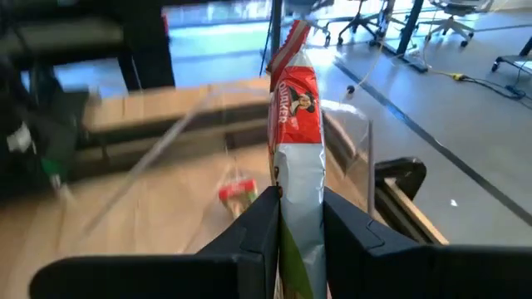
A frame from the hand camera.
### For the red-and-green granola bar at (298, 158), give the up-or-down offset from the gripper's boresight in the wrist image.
Up 1.8 centimetres.

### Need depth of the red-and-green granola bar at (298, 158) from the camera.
Around 9.8 centimetres.

